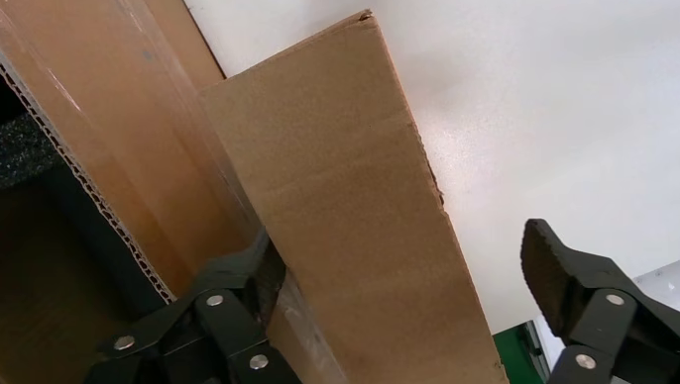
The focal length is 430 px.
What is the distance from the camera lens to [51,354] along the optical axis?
0.43 m

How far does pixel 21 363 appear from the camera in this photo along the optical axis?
16.00 inches

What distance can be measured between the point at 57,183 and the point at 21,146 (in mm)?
147

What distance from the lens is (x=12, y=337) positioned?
40.8 centimetres

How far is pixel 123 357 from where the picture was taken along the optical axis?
0.10 m

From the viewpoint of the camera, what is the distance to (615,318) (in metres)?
0.09

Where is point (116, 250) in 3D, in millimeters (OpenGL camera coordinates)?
(-242, -65, -482)

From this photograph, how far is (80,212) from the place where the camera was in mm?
464

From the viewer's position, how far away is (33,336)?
0.42 meters

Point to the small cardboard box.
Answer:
(364, 240)

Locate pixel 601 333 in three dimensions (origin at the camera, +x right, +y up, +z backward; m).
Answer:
(0.058, -0.031, -0.090)

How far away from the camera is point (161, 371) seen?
0.331 ft
